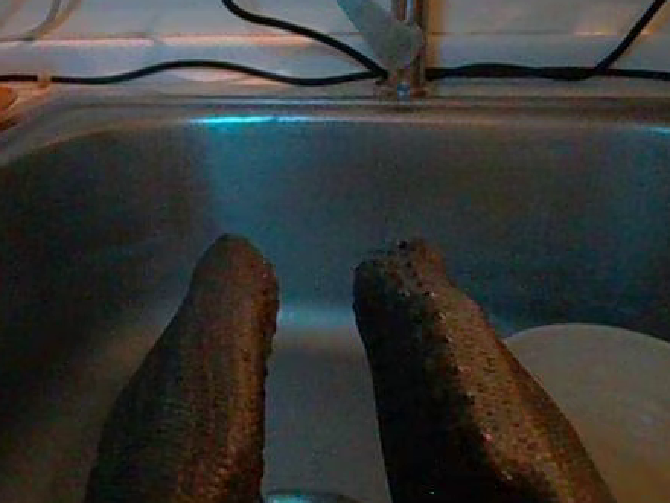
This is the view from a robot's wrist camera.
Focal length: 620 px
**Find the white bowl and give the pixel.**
x=657, y=441

